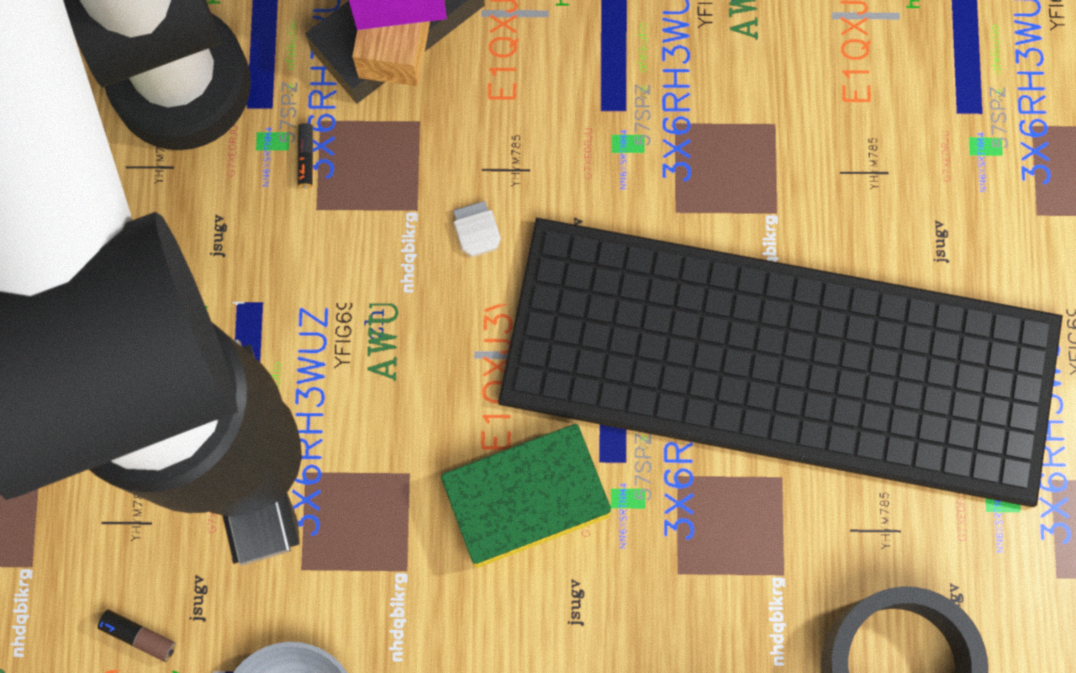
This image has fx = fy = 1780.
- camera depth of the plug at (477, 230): 120.5 cm
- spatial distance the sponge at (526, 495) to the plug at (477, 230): 18.9 cm
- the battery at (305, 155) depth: 121.6 cm
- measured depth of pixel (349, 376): 119.1 cm
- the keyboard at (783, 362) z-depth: 117.3 cm
